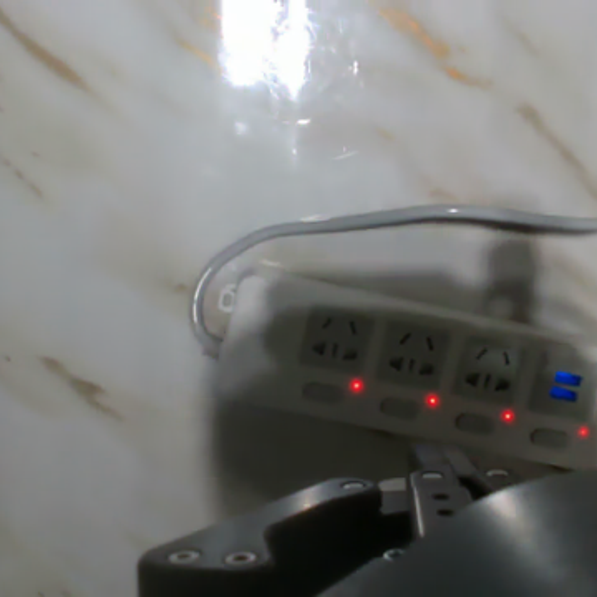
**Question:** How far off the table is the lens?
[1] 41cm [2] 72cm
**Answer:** [1] 41cm

